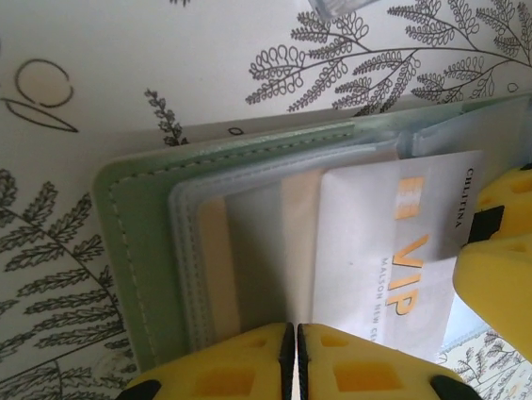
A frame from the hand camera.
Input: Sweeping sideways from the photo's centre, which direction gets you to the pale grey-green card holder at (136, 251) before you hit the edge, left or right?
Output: Left
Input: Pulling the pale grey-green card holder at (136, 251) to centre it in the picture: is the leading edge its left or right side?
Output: Right
